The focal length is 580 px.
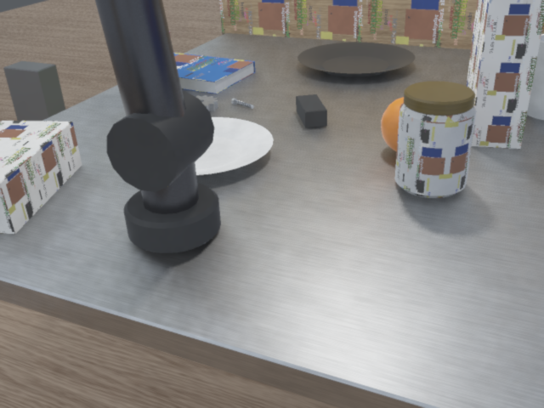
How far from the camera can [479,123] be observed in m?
0.745

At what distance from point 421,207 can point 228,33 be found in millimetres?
894

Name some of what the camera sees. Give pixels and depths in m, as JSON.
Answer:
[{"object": "jar", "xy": [434, 138], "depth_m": 0.606}, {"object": "block", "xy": [311, 110], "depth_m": 0.830}, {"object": "plate", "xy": [356, 59], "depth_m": 1.131}]

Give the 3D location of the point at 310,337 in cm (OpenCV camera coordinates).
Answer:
(3.0, 10.4, 45.9)

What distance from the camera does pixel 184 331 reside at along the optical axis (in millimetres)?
471

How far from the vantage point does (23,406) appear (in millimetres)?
1303

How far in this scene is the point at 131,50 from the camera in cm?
49.4

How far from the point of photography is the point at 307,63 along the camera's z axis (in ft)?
3.534

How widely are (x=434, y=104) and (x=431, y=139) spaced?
0.037 metres

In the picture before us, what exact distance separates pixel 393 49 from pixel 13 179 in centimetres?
78.1

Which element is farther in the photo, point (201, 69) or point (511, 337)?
point (201, 69)

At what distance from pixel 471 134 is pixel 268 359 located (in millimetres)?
338

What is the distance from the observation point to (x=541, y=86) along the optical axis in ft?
2.678

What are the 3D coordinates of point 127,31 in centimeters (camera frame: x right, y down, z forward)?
(-12.0, -14.4, 48.6)

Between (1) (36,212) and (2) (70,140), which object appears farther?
(2) (70,140)

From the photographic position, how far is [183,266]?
550mm

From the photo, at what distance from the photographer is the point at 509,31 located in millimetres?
685

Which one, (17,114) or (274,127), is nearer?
(274,127)
